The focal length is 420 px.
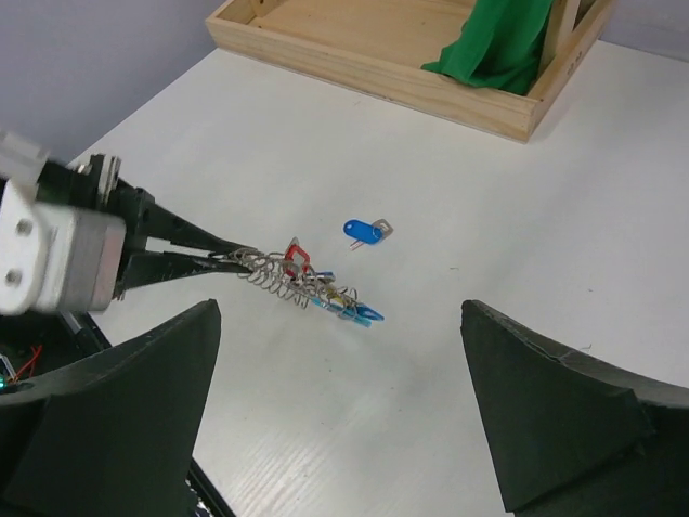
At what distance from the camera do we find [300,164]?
0.560m

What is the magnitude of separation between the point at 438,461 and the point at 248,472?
16.9cm

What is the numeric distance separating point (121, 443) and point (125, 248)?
0.540 ft

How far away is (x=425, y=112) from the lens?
1.826ft

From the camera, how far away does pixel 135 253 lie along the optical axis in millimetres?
227

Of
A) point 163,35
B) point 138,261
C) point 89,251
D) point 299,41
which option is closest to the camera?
point 89,251

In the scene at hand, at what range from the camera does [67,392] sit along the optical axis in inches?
2.78

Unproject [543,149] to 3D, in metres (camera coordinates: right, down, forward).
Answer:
(0.231, -0.127, 0.488)

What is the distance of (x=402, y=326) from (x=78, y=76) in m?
0.658

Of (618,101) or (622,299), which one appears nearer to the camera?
(622,299)

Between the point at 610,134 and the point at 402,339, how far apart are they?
33.7 centimetres

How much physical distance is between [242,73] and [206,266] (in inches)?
20.64

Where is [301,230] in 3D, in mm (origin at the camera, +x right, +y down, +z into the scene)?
(-51, -33, 503)

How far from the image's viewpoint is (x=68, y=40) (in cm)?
64.3

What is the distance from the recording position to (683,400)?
64mm

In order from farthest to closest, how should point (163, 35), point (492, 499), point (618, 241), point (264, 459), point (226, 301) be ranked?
1. point (163, 35)
2. point (226, 301)
3. point (618, 241)
4. point (264, 459)
5. point (492, 499)

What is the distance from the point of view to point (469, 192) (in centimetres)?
48.0

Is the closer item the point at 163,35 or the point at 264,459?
the point at 264,459

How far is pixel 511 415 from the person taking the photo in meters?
0.107

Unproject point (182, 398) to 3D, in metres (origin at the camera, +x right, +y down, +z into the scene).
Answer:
(-0.045, 0.039, 0.116)

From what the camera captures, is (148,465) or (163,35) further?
(163,35)

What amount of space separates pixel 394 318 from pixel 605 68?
1.385ft

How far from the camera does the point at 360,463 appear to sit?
362 millimetres
